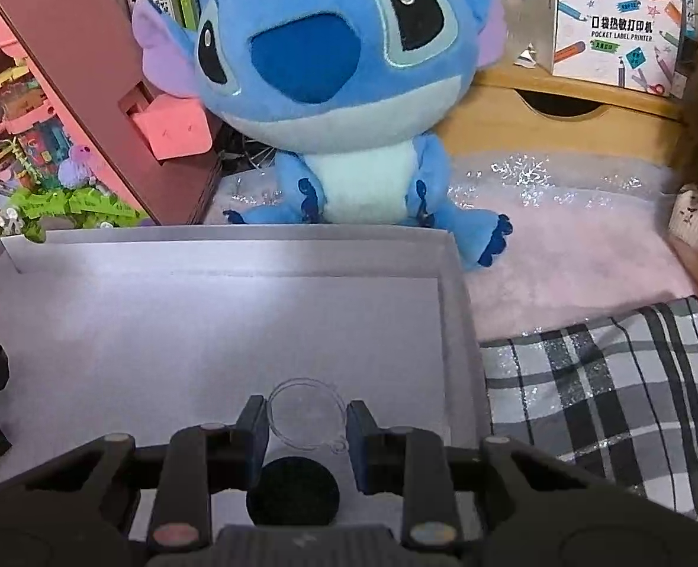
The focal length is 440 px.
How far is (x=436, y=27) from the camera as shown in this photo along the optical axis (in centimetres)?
16.7

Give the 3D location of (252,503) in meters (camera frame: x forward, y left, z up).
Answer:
(0.144, 0.034, -0.080)

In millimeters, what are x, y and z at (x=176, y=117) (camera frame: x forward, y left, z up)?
(229, 98, 97)

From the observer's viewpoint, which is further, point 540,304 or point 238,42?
point 540,304

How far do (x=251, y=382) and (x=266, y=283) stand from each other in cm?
6.1

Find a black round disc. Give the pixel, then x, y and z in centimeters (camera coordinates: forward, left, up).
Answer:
[292,493], at (14.6, 1.9, -7.6)

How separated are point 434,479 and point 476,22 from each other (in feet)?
0.71

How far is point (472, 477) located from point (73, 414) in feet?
0.60

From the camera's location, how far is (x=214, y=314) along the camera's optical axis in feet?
0.71

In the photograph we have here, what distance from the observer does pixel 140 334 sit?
20.8 cm

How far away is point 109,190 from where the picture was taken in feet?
0.76

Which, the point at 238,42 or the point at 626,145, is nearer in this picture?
the point at 238,42

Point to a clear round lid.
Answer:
[305, 414]

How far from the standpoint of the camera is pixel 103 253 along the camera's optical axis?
0.24 metres

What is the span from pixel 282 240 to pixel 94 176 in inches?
4.65

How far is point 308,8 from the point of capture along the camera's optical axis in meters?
0.15

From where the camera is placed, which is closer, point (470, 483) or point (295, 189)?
point (470, 483)

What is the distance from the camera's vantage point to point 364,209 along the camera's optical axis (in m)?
0.23

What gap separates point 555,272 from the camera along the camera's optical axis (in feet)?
0.79
